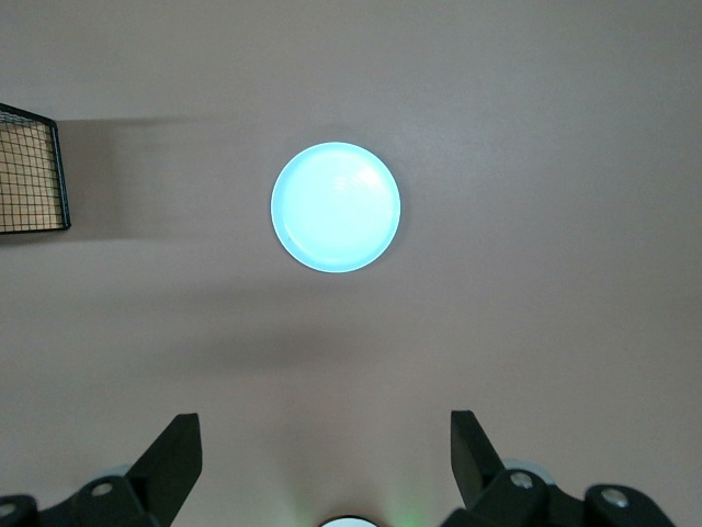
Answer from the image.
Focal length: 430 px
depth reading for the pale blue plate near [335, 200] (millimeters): 620
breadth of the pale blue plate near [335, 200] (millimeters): 185
